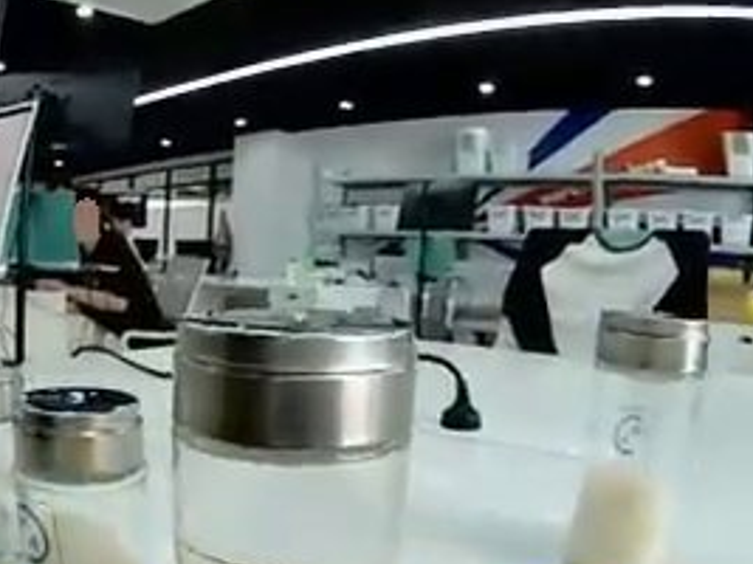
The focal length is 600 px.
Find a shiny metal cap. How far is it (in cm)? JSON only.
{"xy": [317, 382], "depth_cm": 11.0}
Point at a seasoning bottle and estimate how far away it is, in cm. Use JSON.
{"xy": [86, 520], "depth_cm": 16.9}
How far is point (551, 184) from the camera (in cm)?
476.0
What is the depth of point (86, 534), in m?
0.17
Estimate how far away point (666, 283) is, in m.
0.94
